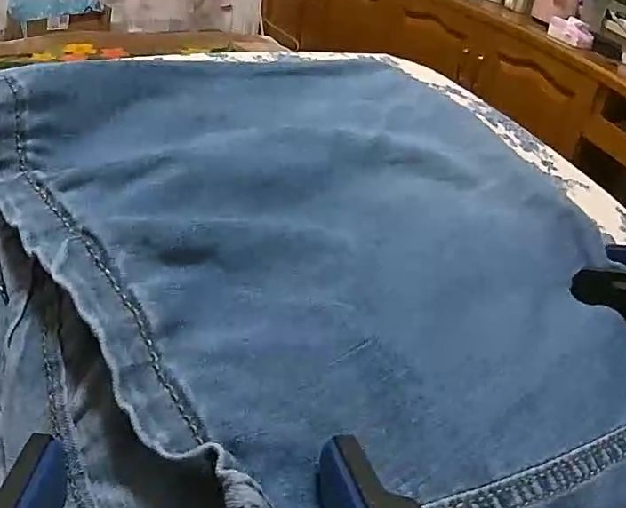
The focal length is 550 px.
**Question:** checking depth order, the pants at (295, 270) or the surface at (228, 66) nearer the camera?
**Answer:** It looks like the pants at (295, 270) is nearer.

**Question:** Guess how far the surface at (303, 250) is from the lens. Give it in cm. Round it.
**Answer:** Roughly 18 cm from the viewpoint.

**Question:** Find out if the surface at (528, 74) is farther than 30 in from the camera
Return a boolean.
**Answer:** True

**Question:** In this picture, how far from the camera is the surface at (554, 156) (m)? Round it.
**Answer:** About 0.43 m from the camera.

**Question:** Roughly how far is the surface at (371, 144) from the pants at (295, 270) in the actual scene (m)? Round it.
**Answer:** Looks like 0.10 m.

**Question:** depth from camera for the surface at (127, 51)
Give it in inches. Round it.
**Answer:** Estimated at 47 in.

